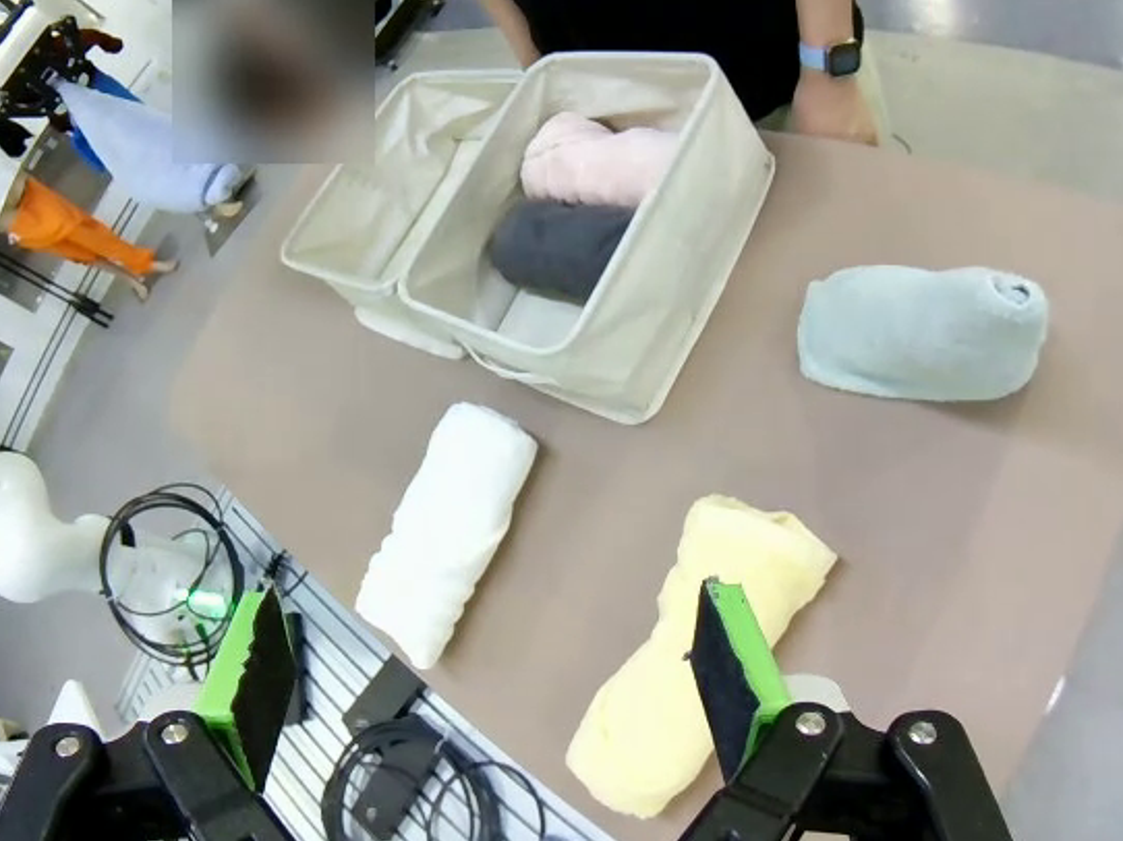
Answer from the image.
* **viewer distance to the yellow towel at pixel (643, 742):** 0.44m
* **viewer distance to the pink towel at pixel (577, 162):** 0.63m
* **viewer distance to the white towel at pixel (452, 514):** 0.61m
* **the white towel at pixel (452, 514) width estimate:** 0.09m
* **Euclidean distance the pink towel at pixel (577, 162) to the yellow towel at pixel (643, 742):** 0.46m
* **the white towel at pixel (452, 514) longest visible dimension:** 0.21m
